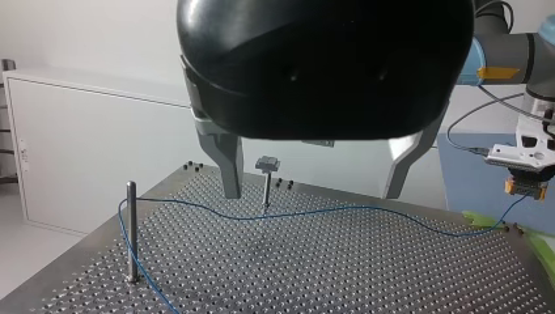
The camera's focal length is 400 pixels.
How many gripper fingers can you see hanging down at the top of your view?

There are two gripper fingers.

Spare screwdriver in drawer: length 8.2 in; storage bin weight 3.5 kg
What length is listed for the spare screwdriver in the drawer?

8.2 in

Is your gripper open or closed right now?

It's open.

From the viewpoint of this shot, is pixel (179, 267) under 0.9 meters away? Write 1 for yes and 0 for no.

1

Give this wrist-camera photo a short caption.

Blue cable strung across a metal workbench

